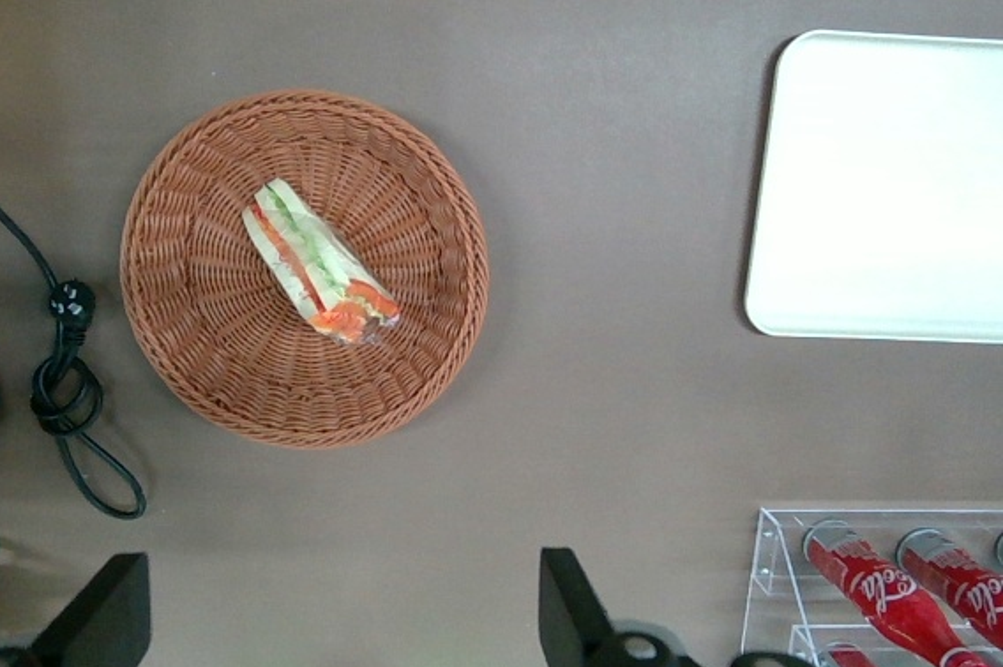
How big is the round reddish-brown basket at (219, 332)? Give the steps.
True size ≈ 29.4 cm
Edge pixels: (122, 269), (488, 269)
Size in pixels = 488 - 122 = 366 px
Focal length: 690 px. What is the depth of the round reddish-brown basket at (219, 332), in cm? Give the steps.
Depth = focal length × true size / size in pixels = 690 × 29.4 / 366 = 55.4 cm
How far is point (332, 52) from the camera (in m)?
0.574
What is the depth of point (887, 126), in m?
0.602
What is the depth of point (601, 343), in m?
0.627
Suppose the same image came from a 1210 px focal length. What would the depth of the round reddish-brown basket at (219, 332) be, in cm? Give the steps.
Depth = focal length × true size / size in pixels = 1210 × 29.4 / 366 = 97.2 cm
